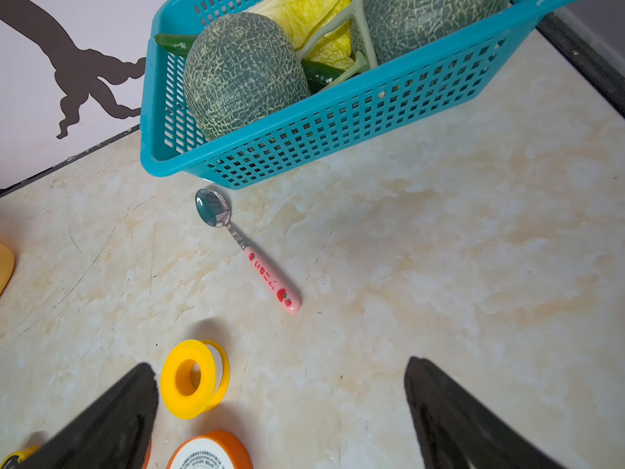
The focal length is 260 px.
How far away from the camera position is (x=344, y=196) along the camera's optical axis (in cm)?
27.8

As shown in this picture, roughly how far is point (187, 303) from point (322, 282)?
0.503 feet

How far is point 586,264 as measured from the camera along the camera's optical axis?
0.703 ft

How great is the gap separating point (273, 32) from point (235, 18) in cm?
3.3

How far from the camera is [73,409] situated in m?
0.270

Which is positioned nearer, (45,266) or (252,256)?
(252,256)

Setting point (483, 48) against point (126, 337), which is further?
point (126, 337)

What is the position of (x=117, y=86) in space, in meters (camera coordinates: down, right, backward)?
(-0.231, -0.328, -0.400)

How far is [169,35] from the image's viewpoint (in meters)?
0.272

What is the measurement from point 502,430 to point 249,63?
9.02 inches

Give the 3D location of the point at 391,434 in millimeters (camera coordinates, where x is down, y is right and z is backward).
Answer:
(136, 56, -204)

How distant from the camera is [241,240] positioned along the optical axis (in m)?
0.283

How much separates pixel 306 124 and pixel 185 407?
25.1 centimetres

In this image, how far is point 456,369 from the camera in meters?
0.209

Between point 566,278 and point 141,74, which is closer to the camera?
point 566,278

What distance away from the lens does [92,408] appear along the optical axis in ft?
0.221

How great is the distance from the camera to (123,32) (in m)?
0.345

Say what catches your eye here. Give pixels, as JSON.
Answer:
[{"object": "yellow spool", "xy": [193, 377]}]
